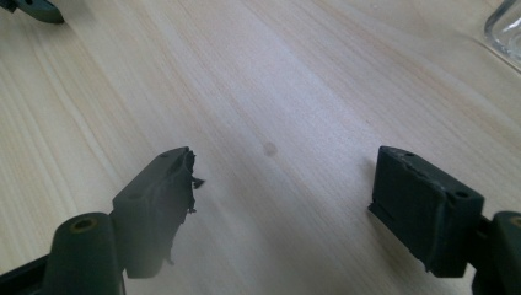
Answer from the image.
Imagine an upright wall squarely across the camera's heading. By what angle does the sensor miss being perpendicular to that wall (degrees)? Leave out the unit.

17

